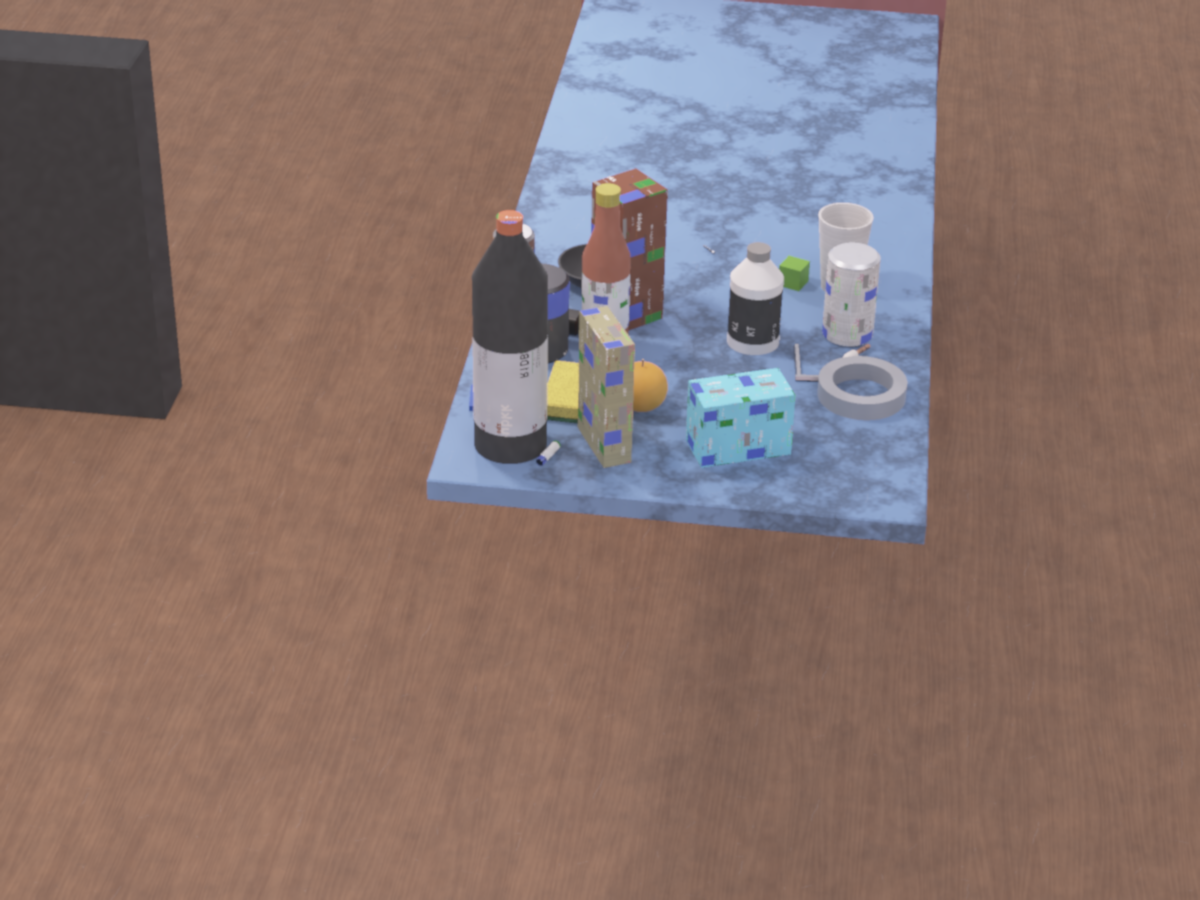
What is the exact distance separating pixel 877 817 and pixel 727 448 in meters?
1.01

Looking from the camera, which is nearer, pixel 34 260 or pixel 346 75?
pixel 34 260

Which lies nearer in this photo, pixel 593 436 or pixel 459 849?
pixel 593 436

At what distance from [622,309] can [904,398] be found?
37.0 cm

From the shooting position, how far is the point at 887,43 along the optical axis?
380.7cm

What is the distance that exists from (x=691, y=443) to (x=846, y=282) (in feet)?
1.06

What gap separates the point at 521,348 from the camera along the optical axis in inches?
107.16

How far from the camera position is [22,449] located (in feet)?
14.31

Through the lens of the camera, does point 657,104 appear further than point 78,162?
No

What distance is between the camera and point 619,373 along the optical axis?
2738 millimetres

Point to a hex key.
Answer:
(799, 368)

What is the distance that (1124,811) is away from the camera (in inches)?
142.37

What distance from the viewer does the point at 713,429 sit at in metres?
2.79

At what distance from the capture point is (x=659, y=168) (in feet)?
11.28

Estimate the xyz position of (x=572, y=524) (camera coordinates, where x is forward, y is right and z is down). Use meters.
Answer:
(4.200, -0.049, 0.133)

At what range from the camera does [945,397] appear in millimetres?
4564

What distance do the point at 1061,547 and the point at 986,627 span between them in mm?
281

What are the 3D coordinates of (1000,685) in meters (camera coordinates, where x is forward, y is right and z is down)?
(3.857, 0.655, 0.385)
